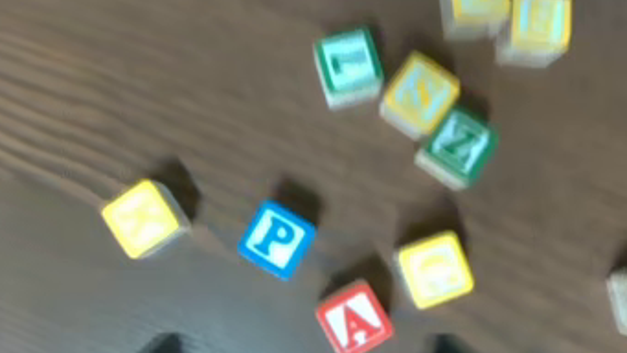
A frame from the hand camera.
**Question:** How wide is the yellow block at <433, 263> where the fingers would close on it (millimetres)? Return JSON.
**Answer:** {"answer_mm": 33}

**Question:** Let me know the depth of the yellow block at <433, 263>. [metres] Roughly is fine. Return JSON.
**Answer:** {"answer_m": 0.30}

